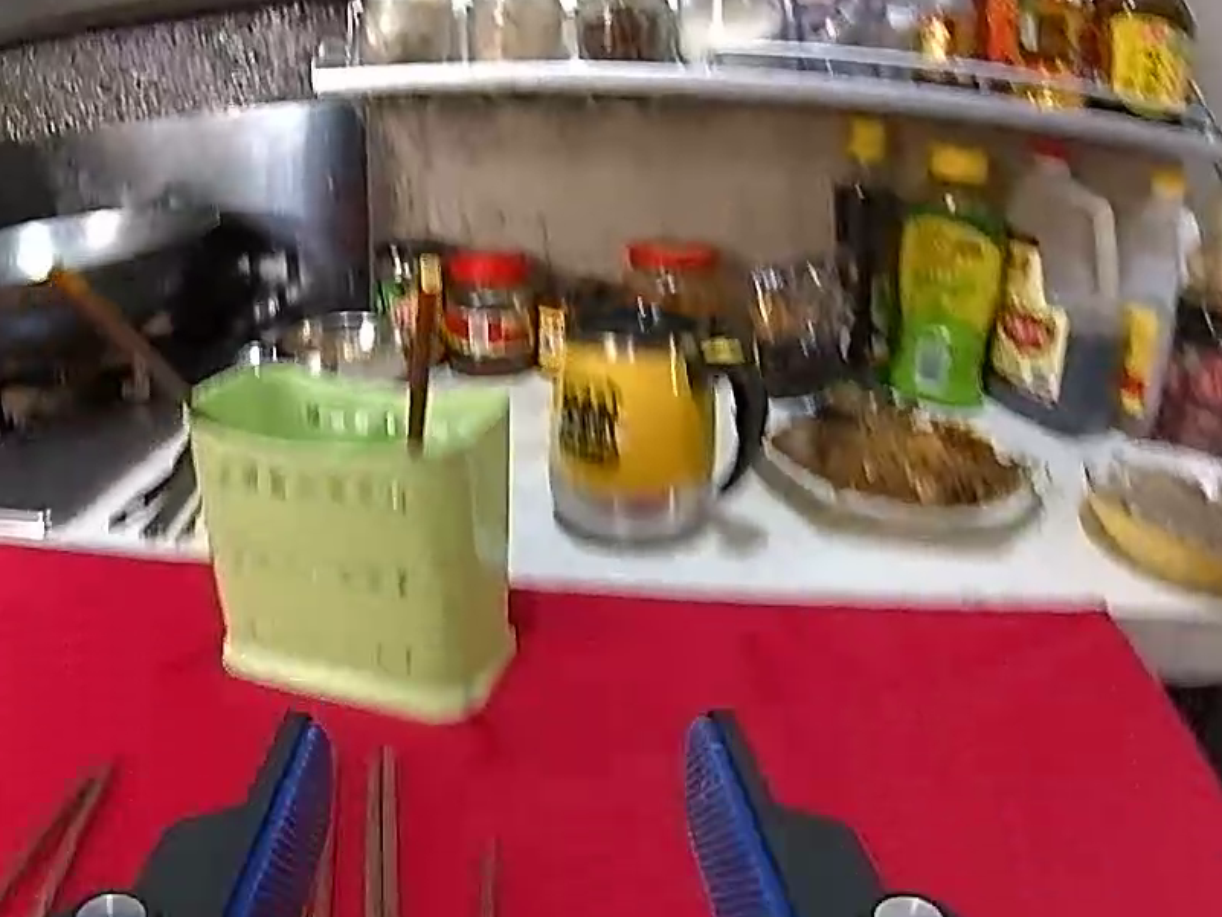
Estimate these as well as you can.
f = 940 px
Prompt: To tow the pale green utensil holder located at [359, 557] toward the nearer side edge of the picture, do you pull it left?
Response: Yes.

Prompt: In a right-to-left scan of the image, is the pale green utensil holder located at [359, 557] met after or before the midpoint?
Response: After.

